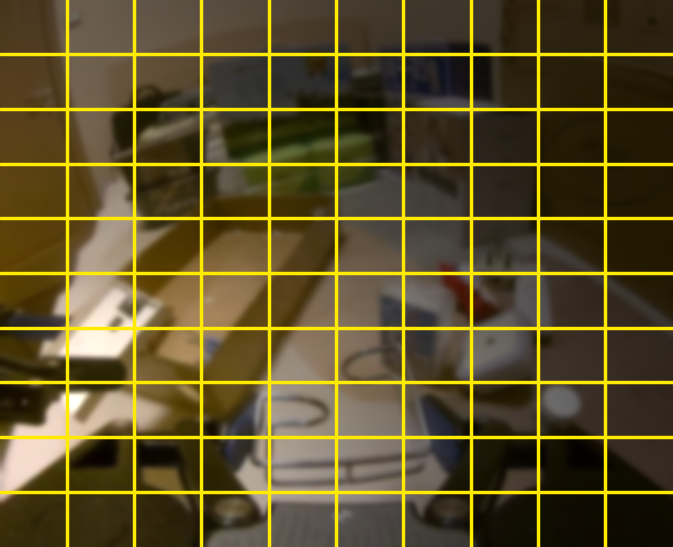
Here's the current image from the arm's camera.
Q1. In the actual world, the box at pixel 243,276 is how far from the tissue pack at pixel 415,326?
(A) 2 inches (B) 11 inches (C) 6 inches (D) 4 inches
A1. (B)

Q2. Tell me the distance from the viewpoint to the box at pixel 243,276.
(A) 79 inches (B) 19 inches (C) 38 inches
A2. (B)

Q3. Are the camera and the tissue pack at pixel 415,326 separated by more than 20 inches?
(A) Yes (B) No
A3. (B)

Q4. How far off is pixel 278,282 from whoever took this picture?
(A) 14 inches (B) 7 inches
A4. (A)

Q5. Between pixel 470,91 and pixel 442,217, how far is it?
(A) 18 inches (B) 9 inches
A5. (B)

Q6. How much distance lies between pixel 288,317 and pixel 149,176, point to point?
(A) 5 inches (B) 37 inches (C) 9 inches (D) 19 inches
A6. (D)

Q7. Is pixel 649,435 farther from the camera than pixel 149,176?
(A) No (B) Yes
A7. (A)

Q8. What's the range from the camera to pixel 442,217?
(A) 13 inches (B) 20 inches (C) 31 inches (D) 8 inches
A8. (B)

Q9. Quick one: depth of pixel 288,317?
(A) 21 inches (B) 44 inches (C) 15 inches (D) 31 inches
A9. (C)

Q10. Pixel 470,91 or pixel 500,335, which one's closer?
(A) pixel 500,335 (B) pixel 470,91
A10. (A)

